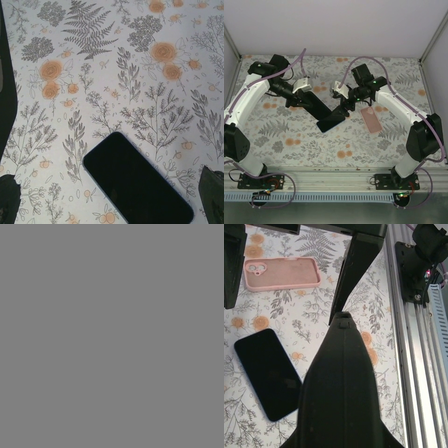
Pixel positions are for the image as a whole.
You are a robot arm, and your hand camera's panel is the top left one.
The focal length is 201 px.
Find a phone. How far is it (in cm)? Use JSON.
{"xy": [108, 176], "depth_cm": 26.6}
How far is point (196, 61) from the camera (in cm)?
32.3
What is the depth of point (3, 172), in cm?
29.2
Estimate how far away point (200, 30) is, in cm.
34.4
